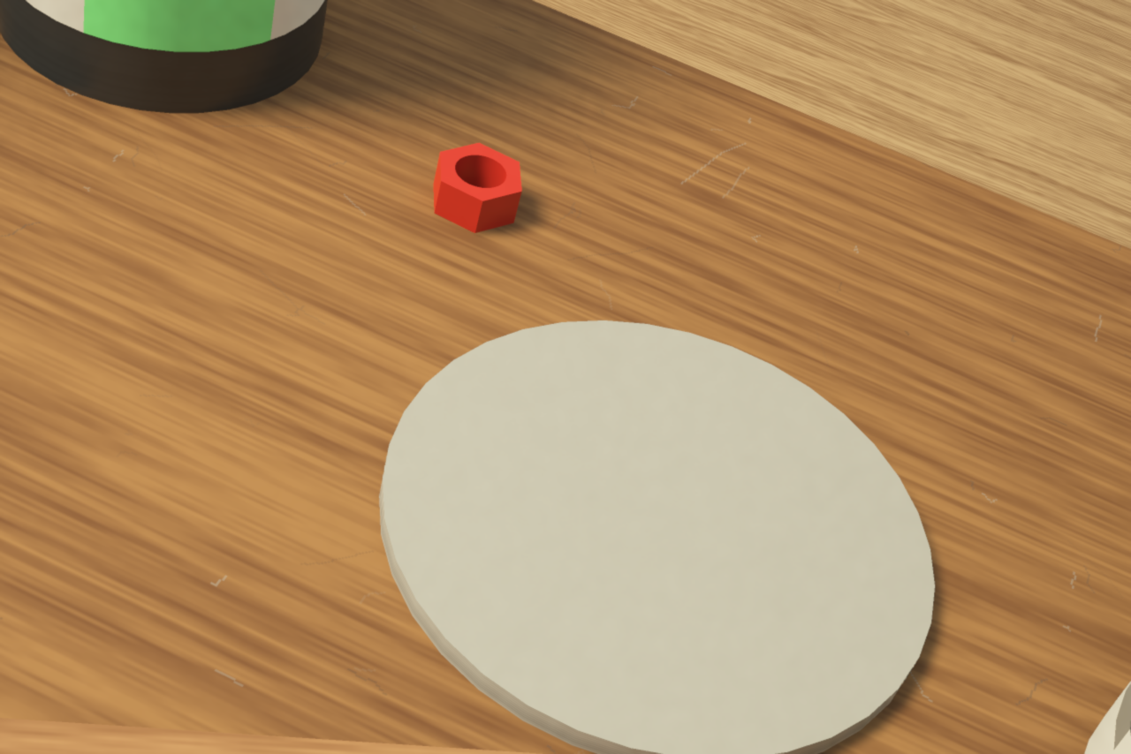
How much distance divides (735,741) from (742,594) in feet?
0.095

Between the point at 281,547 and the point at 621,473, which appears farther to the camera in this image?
the point at 621,473

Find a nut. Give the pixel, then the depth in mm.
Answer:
(476, 187), 338 mm

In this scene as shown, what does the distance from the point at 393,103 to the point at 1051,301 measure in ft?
0.475

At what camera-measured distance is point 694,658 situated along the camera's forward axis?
27.3 centimetres

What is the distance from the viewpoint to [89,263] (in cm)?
31.2

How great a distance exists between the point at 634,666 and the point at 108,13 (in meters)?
0.163

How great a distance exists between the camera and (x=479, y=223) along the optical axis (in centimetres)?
34.0

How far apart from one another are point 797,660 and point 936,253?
0.125 m

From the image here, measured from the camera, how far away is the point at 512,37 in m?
0.394

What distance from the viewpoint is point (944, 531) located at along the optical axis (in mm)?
311

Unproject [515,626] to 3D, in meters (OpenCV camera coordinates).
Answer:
(-0.008, 0.039, 0.270)

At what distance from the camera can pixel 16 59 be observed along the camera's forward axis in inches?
13.76

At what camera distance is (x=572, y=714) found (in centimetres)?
26.0

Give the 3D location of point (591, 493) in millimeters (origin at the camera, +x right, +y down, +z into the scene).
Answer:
(4, 20, 293)

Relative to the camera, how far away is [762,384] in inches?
12.68

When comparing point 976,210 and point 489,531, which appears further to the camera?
point 976,210

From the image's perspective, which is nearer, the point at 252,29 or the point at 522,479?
the point at 522,479
